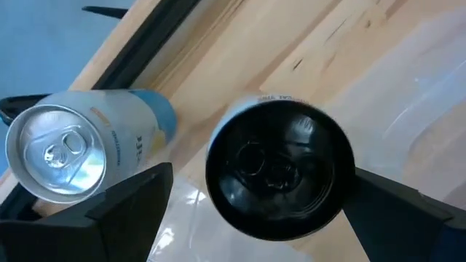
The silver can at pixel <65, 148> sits 9.8 centimeters from the gripper's fingertips.
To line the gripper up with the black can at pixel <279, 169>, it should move 0.7 centimeters right and 1.0 centimeters up.
